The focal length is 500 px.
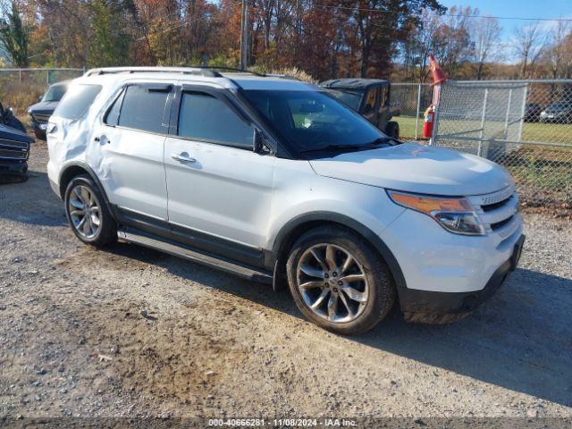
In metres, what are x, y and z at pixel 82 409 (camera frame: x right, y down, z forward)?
(-1.15, 1.11, 2.82)

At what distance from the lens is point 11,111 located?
1082cm

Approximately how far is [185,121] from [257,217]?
1167mm

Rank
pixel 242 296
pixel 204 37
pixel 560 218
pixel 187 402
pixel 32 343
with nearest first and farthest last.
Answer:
pixel 187 402 → pixel 32 343 → pixel 242 296 → pixel 560 218 → pixel 204 37

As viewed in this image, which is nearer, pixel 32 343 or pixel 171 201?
pixel 32 343

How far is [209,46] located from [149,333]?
42.5 meters

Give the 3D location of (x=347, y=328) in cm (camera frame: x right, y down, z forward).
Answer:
(44, 82, 359)

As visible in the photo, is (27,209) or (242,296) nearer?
(242,296)

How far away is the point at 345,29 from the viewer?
4525 cm

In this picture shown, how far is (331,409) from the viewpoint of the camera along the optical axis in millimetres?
2869

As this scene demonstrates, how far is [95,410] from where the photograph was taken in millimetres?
2818

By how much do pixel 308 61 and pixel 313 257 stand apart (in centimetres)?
4127

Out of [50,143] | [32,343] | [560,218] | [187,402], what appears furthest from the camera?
[560,218]

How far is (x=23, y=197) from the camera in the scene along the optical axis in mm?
7695

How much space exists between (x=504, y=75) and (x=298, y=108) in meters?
59.9

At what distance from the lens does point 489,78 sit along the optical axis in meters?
55.8

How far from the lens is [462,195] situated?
3293 mm

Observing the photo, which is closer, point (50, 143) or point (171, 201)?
point (171, 201)

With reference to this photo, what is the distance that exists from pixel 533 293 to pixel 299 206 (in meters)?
2.44

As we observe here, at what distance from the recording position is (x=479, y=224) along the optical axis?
3.26 meters

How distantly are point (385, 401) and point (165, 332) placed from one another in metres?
1.67

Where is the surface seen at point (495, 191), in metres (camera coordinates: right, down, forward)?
(1.49, -0.16, 3.53)

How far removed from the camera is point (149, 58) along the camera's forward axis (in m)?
40.3
